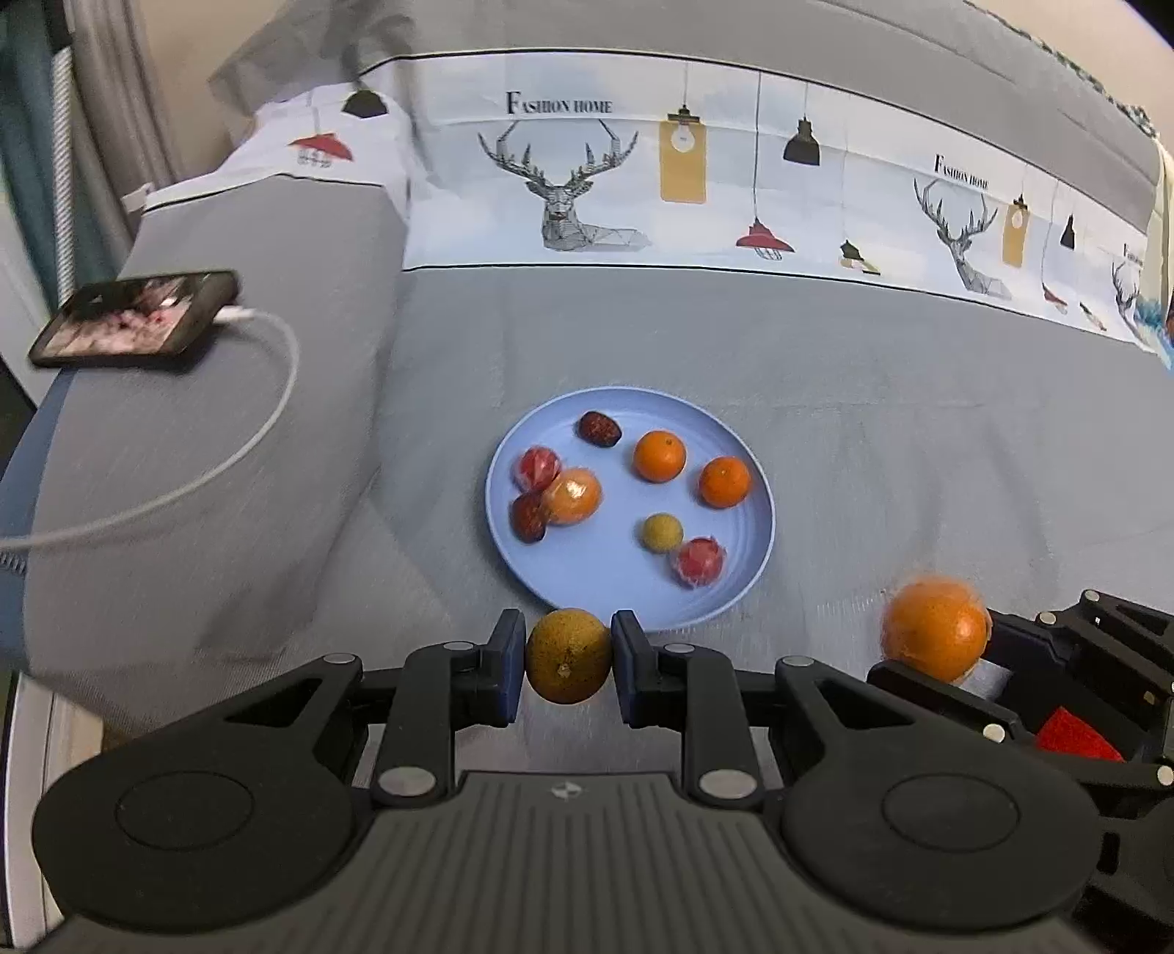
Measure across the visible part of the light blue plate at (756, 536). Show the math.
Real size ≈ 20.0 cm
Edge pixels: (487, 470), (773, 541)
Size in the image = √((773 − 487)² + (541 − 470)²) = 295 px
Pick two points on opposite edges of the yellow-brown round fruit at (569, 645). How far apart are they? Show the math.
Real size ≈ 2.4 cm
Edge pixels: (569, 609), (569, 704)
Size in the image = 704 − 609 = 95 px
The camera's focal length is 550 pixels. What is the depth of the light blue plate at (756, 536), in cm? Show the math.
Depth = focal length × real size ÷ size in the image = 550 × 20.0 ÷ 295 = 37.3 cm
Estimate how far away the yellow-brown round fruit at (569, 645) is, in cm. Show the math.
Depth = focal length × real size ÷ size in the image = 550 × 2.4 ÷ 95 = 13.9 cm
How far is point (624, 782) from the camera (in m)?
0.062
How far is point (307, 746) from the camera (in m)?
0.063
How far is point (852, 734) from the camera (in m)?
0.062
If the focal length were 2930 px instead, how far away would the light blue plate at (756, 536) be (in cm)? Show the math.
Depth = focal length × real size ÷ size in the image = 2930 × 20.0 ÷ 295 = 198.6 cm
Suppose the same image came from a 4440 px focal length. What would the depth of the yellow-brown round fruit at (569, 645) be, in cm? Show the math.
Depth = focal length × real size ÷ size in the image = 4440 × 2.4 ÷ 95 = 112.2 cm
